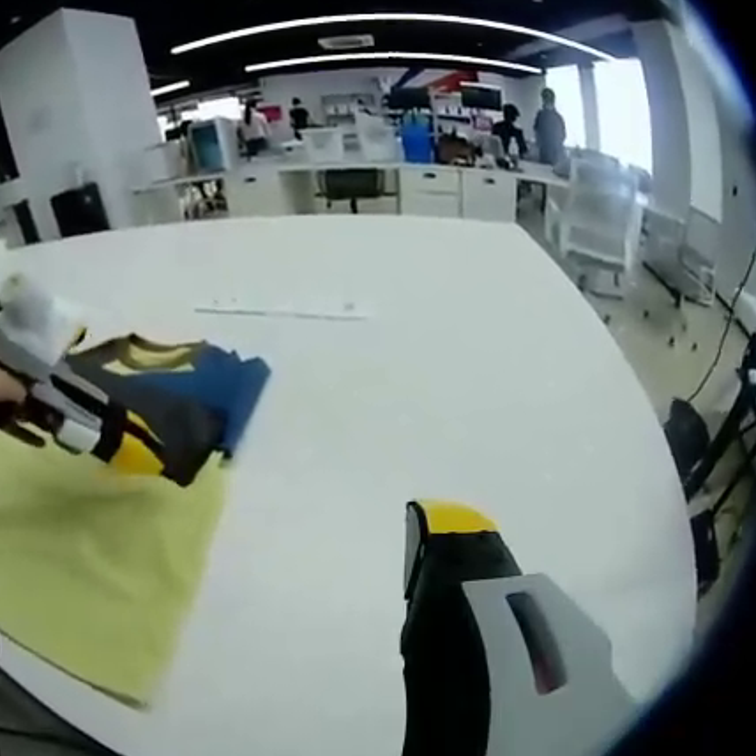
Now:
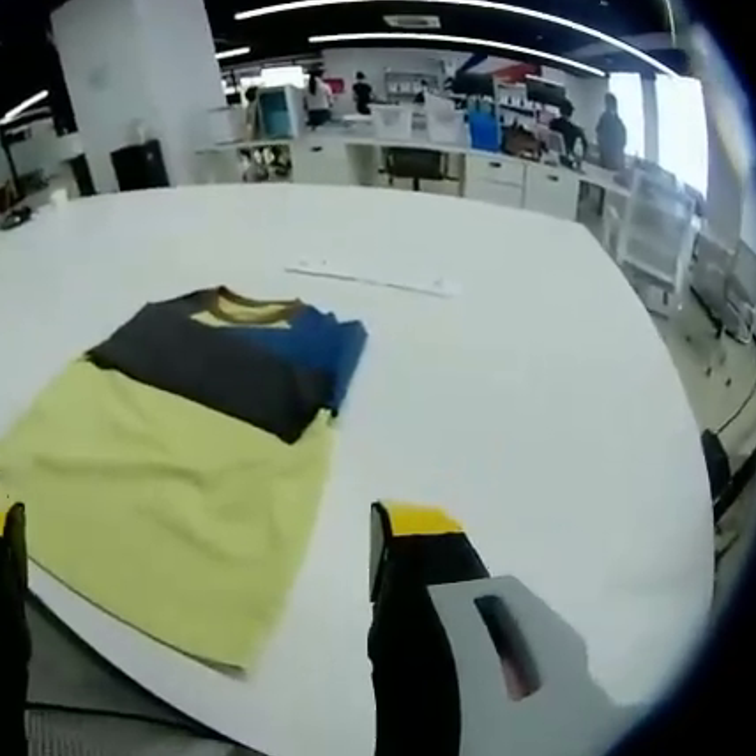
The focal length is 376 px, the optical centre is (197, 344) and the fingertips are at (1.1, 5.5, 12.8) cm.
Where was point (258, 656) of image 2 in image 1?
[157, 688]
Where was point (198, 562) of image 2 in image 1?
[101, 601]
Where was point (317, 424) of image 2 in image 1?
[209, 467]
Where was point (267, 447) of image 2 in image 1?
[164, 491]
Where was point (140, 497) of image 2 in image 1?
[53, 541]
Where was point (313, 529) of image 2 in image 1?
[204, 569]
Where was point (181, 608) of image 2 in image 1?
[87, 643]
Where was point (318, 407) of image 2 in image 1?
[211, 449]
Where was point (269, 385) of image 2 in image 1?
[169, 429]
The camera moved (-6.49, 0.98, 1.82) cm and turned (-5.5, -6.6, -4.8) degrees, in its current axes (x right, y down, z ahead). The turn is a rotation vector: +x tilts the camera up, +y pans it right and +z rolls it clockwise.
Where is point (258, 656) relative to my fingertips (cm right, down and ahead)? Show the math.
In image 1: (157, 688)
Lens distortion: too large to triangulate
Estimated depth ~ 17.8 cm
Right of the camera ~ 3.9 cm
Down from the camera ~ 20.2 cm
Offset = (right, down, depth) - fingertips = (3.9, 20.2, 17.8) - (1.1, 5.5, 12.8) = (2.8, 14.7, 5.0) cm
Would closing now pinch that exact spot? no
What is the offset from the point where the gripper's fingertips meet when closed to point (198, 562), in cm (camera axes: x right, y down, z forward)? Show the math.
In image 1: (101, 601)
Lens distortion: too large to triangulate
Estimated depth ~ 24.8 cm
Right of the camera ~ 0.1 cm
Down from the camera ~ 16.4 cm
Offset = (right, down, depth) - fingertips = (0.1, 16.4, 24.8) - (1.1, 5.5, 12.8) = (-1.0, 10.9, 12.0) cm
Would closing now pinch that exact spot? no
